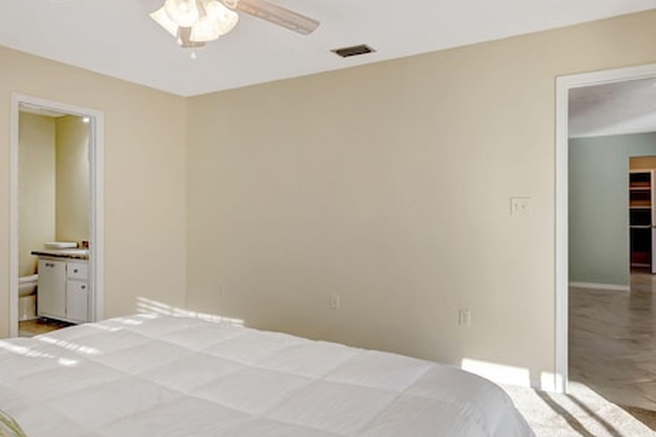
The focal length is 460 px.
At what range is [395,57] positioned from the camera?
3758 millimetres

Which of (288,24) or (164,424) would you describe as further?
(288,24)

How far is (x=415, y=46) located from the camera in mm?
3500

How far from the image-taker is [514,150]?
331 centimetres

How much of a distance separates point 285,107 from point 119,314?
256 centimetres

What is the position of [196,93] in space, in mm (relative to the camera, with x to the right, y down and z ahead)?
(-1427, -1353, 4957)

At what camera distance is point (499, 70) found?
3.35 metres

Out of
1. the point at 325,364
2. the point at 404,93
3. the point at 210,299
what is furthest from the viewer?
the point at 210,299

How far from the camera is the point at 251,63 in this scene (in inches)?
155

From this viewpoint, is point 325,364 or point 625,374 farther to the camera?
point 625,374

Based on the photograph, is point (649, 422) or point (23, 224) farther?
point (23, 224)

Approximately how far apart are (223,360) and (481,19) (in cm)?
262

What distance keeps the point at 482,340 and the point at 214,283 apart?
2.80 metres

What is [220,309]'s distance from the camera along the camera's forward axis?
483 cm

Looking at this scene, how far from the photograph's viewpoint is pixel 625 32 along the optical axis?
295 cm

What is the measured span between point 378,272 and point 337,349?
74.0 inches

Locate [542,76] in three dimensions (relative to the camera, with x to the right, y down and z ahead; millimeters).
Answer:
(1527, -1009, 3204)

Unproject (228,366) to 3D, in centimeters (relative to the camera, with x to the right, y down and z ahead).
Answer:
(-40, 60, 186)

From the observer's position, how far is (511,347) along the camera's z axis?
3.31 metres

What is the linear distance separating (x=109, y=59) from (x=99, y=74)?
0.48 meters

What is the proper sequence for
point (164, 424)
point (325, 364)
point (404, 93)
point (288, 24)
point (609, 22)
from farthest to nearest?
point (404, 93) → point (609, 22) → point (288, 24) → point (325, 364) → point (164, 424)

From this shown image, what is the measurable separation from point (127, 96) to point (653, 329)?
5935mm

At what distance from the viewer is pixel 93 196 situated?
4.29 metres
